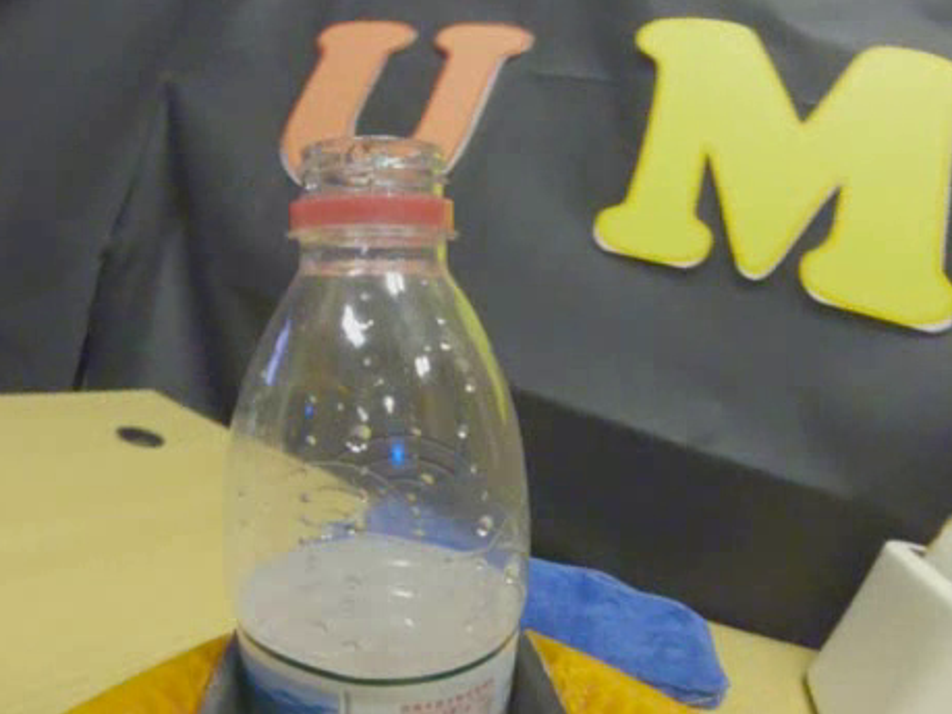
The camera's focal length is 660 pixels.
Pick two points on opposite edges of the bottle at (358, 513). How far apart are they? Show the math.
Actual span ≈ 5.2 cm
Edges: (227, 513), (525, 513)
Span in pixels = 525 − 227 = 298 px
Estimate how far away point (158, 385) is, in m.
0.933
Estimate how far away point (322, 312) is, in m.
0.109
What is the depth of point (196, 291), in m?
0.915
